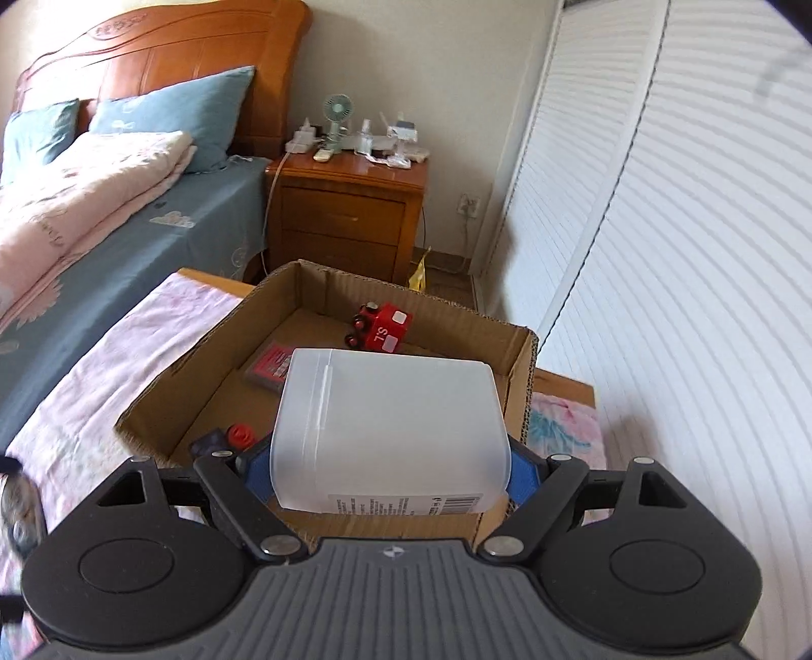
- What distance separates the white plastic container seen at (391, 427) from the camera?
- approx. 4.5 inches
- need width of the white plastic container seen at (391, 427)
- approx. 2.9 inches
